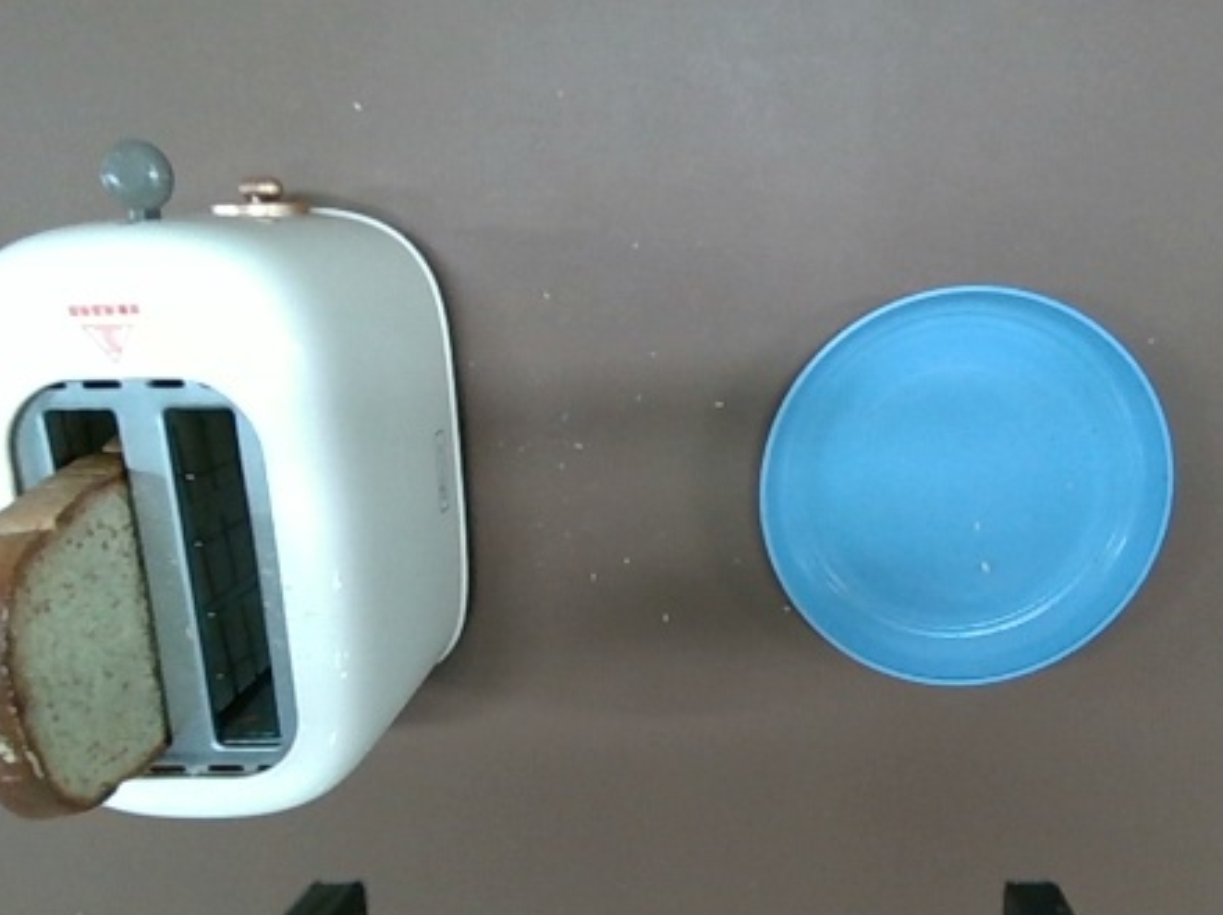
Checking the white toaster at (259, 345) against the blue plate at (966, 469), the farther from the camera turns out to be the blue plate.
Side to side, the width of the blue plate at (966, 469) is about 19.8 centimeters.
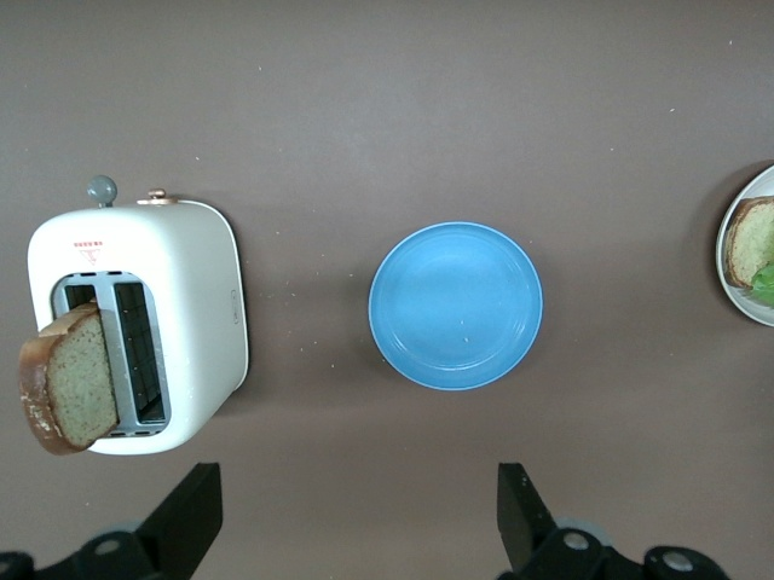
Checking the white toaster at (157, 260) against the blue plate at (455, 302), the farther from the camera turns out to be the blue plate.
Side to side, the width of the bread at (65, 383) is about 7.2 centimeters.
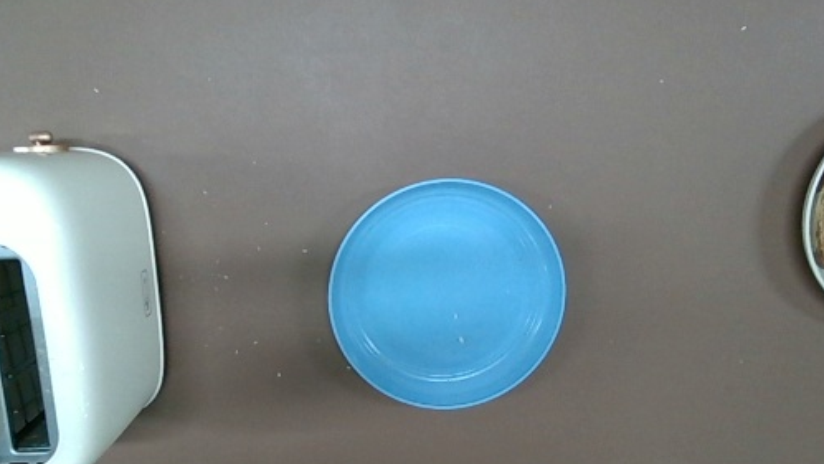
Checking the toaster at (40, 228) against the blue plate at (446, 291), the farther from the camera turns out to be the blue plate.
